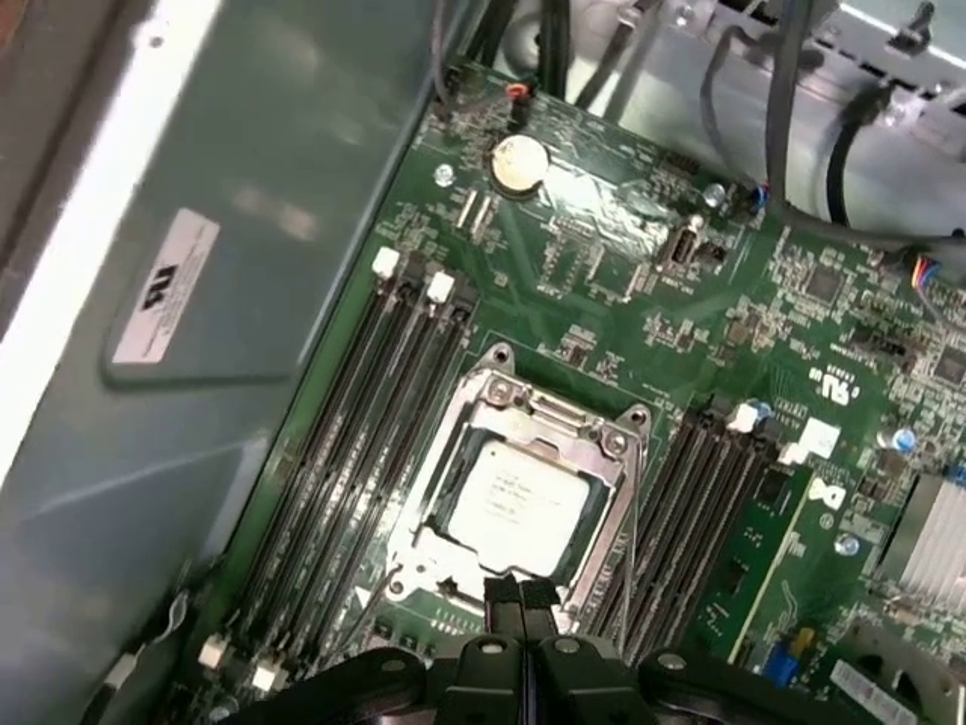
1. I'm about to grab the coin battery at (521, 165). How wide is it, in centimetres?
2.1 centimetres
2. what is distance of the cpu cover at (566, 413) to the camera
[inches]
8.5 inches
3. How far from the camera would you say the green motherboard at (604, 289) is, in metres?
0.222 metres
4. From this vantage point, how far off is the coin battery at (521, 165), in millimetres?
215 millimetres
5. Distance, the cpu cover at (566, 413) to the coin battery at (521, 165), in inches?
3.6 inches
